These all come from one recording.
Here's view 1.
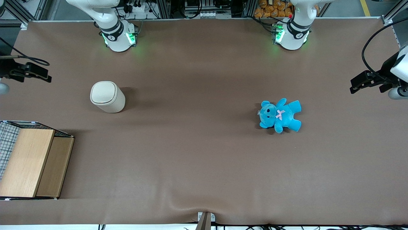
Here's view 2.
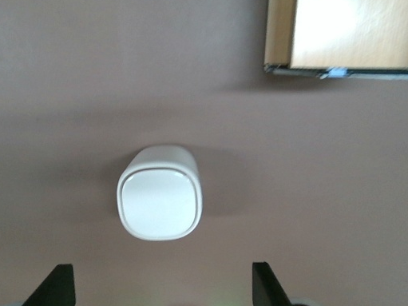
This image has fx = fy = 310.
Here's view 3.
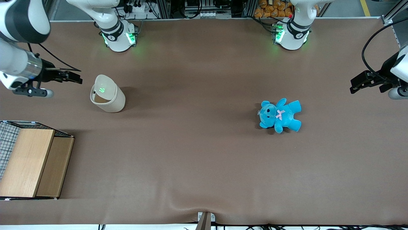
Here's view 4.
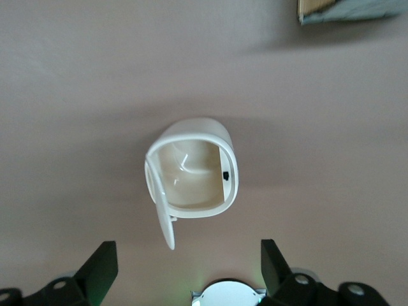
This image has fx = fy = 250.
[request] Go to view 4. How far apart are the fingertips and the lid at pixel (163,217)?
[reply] About 0.183 m.
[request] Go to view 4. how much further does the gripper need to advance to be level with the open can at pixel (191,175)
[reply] About 0.333 m.
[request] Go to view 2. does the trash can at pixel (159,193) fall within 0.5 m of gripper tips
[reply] Yes.
